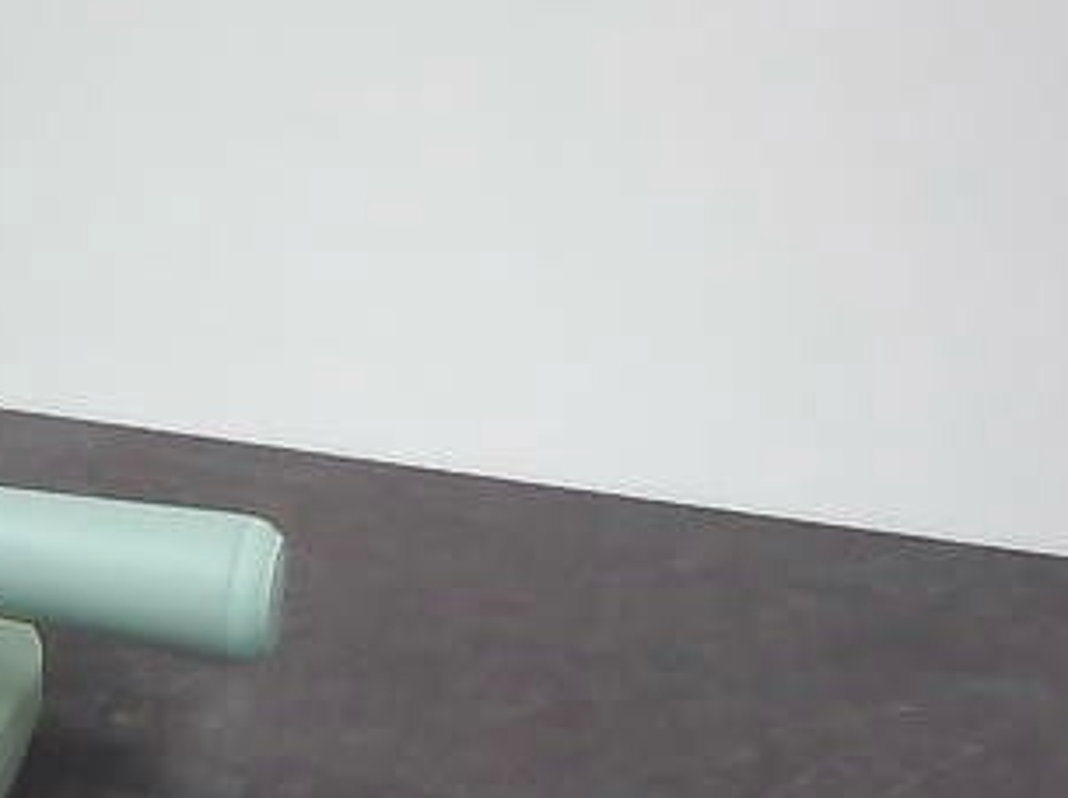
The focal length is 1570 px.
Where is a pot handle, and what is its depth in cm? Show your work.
Location: (176, 575)
Edge pixels: (75, 624), (93, 499)
Apparent size = sqrt((93 - 75)^2 + (624 - 499)^2) = 126 px
True size ≈ 2.7 cm
Depth = focal length * true size / apparent size = 1570 * 2.7 / 126 = 33.6 cm
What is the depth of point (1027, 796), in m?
0.51
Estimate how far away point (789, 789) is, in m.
0.49
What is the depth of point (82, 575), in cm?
32.4
